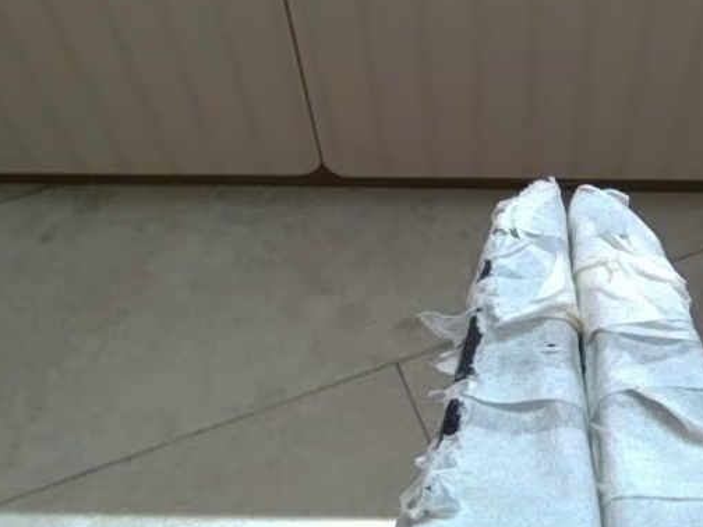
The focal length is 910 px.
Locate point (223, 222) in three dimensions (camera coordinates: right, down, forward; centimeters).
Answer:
(-13.0, -4.2, 99.2)

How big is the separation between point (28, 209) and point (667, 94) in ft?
2.222

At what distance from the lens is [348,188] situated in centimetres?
99.7

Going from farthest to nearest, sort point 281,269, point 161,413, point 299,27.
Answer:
1. point 281,269
2. point 161,413
3. point 299,27

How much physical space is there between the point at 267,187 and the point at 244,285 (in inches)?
4.99

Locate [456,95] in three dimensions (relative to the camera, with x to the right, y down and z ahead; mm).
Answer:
(99, -153, 831)

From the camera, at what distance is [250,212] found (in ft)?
3.265

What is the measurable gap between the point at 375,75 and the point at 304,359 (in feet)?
0.898

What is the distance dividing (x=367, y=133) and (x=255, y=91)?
4.38 inches

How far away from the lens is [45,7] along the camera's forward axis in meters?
0.798

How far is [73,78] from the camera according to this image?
0.868 m

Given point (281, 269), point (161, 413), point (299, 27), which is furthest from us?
point (281, 269)

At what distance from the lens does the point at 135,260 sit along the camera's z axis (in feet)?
3.207

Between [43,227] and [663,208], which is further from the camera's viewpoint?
[43,227]

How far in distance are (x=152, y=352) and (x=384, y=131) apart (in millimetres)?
306

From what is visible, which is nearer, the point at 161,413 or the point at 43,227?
the point at 161,413

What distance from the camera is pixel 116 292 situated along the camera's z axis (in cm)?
95.5

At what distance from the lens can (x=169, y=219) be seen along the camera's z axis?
3.293 ft

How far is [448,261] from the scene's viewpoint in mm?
926

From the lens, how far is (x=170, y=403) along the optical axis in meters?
0.869

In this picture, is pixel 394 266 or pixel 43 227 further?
pixel 43 227

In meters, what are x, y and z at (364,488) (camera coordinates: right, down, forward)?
(0.014, 0.197, 0.796)

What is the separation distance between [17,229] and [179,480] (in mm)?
360
